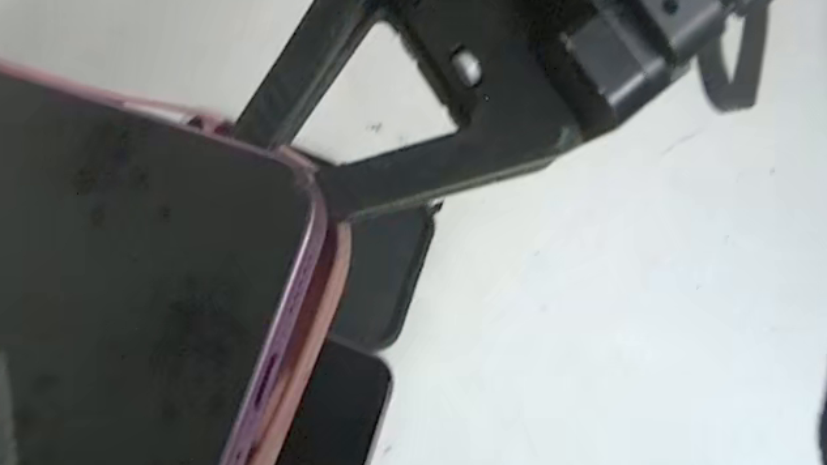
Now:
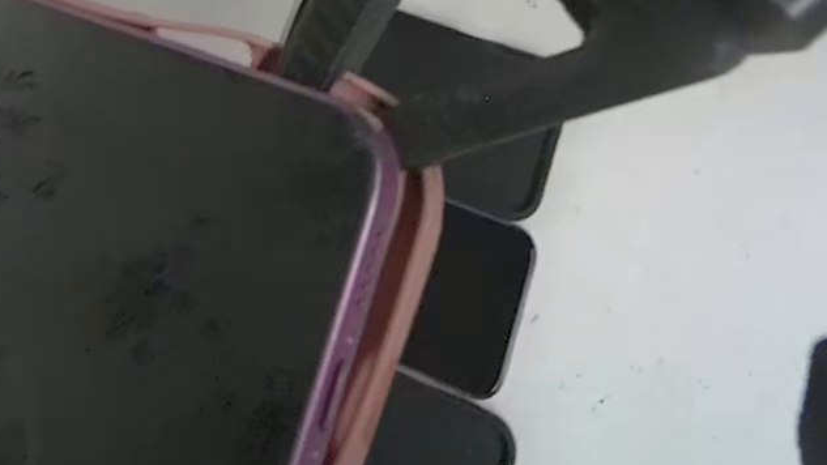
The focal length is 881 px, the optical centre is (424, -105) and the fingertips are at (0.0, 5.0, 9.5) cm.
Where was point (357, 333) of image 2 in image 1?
[287, 336]
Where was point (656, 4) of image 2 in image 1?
[520, 98]
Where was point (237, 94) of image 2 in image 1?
[198, 152]
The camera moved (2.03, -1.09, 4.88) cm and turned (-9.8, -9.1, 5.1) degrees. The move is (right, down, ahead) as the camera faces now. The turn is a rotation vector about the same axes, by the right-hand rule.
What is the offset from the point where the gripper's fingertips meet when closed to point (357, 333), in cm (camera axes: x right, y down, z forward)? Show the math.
Match in image 1: (287, 336)
Lens distortion: small
With the camera's turn undone = (287, 336) rotated by (9.8, 9.1, -5.1) degrees = (463, 161)
Parallax in y = 161 − 333 = -172 px
Pixels from centre = 161 − (-105) = 266 px
Depth = (focal length × move down − pixels from centre × move ahead) / parallax = (881 × (-1.09) − 266 × 4.88) / (-172) = (-960.29 − 1298.08) / (-172) = -2258.37 / (-172) = 13.1 cm
Right of the camera ≈ -1.0 cm
Down from the camera ≈ 6.1 cm
From the fingertips = (right, down, depth) − fingertips = (-1.0, 6.1, 13.1) − (0.0, 5.0, 9.5) = (-1.0, 1.1, 3.6) cm
Between the fingers? no
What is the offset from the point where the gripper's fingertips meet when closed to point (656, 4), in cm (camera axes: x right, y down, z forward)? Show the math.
Match in image 1: (520, 98)
Lens distortion: small, but non-square pixels can throw off triangulation
Depth ≈ 13.1 cm
Right of the camera = (x − centre x) × depth / focal length = (656 − 424) × 13.1 / 881 = 3.4 cm
Down from the camera = (y − centre y) × depth / focal length = (4 − (-105)) × 13.1 / 881 = 1.6 cm
From the fingertips = (right, down, depth) − fingertips = (3.4, 1.6, 13.1) − (0.0, 5.0, 9.5) = (3.4, -3.4, 3.6) cm
Between the fingers? no
